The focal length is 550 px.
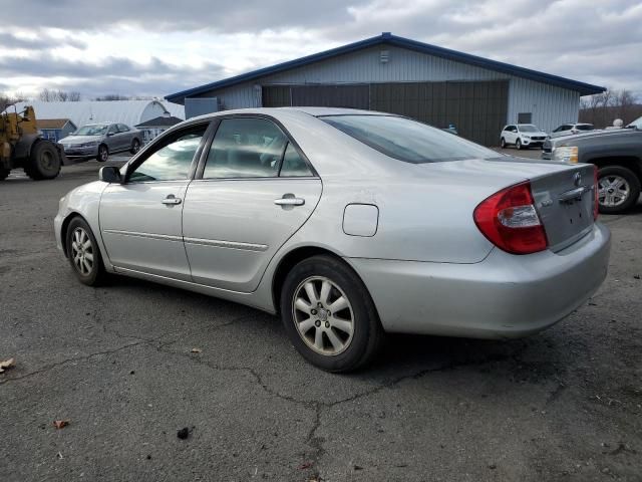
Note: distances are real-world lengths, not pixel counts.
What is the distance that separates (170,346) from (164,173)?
1.34 metres

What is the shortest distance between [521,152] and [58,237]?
82.7 feet

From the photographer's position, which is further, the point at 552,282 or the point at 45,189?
the point at 45,189

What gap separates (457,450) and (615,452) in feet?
2.20

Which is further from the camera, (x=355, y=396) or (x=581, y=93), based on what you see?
(x=581, y=93)

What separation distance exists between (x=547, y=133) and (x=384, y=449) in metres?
32.1

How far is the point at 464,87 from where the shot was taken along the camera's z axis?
30.6 meters

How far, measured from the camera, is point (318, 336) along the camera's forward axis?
319 centimetres

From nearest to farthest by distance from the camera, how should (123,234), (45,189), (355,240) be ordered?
(355,240), (123,234), (45,189)

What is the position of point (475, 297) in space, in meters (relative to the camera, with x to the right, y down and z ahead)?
(0.73, 0.27, 2.59)

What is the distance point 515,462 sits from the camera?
235 centimetres

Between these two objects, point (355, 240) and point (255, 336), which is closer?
point (355, 240)

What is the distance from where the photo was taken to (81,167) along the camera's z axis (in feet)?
79.9

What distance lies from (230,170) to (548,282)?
2.14 m

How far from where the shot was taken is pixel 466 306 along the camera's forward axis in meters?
2.62

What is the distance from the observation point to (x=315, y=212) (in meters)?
3.08

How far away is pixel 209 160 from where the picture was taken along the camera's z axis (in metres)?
3.88

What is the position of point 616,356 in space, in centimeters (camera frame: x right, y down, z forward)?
(179, 70, 333)

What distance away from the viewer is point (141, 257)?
4320mm

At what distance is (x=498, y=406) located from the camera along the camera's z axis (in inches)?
111

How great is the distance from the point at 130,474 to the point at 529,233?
2.11 meters

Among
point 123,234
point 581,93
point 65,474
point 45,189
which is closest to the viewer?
point 65,474

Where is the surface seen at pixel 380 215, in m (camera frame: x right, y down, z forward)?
(0.31, -0.13, 2.83)
